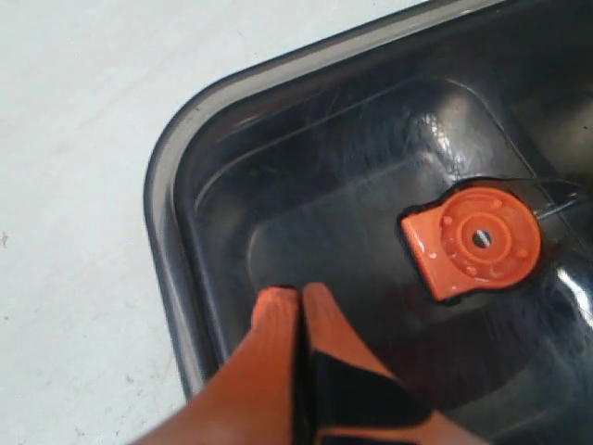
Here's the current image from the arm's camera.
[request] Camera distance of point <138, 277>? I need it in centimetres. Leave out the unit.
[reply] 19.5
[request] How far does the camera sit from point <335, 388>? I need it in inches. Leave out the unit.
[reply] 2.9
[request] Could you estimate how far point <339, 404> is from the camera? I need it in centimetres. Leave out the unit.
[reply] 6.8
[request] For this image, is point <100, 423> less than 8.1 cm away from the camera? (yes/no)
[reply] No.
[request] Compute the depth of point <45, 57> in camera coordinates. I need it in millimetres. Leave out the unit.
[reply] 233
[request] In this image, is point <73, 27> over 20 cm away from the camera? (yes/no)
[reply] Yes.
